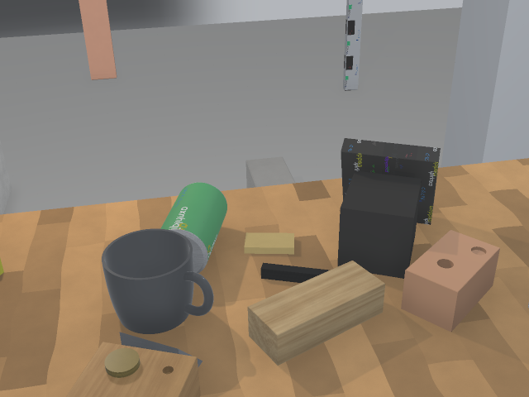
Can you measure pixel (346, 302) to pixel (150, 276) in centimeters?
22.8

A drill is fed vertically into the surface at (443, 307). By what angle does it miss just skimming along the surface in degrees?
0

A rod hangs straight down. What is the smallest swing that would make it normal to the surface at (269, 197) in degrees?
0

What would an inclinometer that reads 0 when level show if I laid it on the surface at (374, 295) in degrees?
90

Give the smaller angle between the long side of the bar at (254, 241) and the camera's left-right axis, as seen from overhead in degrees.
3

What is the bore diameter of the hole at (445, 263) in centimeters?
1.7

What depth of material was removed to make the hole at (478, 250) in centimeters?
0.4

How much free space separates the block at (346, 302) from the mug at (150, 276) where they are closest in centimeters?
3.6

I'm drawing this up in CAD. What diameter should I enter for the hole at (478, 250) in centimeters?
1.6

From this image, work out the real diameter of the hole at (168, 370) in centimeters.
1.0

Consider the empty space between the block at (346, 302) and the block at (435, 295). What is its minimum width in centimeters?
2.2

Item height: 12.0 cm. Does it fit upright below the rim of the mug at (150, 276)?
Nope

